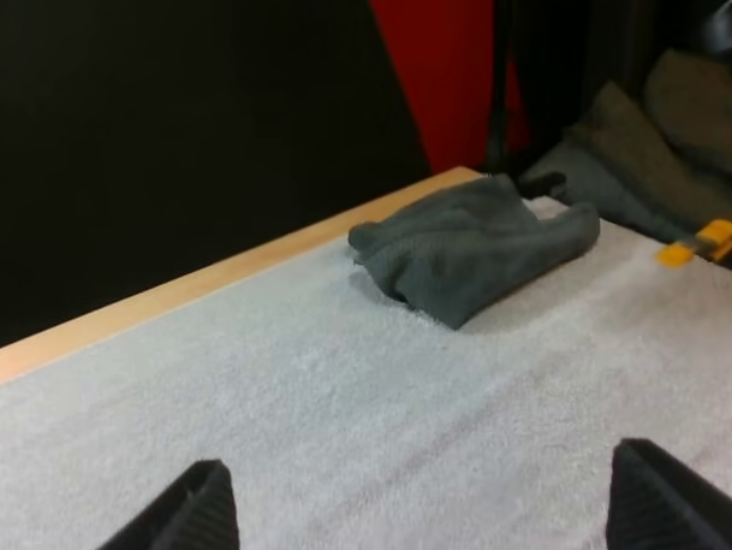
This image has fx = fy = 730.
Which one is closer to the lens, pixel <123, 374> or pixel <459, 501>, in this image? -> pixel <459, 501>
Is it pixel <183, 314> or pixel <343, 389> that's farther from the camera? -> pixel <183, 314>
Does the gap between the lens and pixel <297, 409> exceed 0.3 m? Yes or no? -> yes
